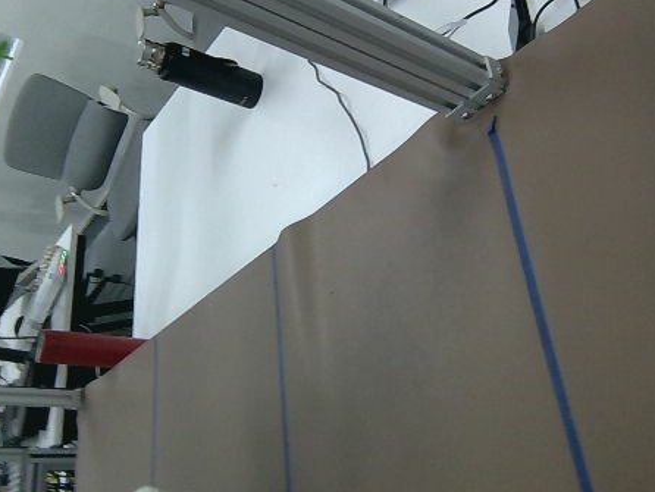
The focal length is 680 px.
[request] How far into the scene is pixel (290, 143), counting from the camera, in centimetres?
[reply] roughly 116.2 centimetres
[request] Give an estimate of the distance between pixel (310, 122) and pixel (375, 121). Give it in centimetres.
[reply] roughly 18.4 centimetres
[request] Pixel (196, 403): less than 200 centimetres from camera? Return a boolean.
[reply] true
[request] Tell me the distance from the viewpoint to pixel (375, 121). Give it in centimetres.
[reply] roughly 96.3 centimetres
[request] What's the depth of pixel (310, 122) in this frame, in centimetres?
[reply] roughly 111.8 centimetres
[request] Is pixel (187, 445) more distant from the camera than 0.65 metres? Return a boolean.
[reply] true
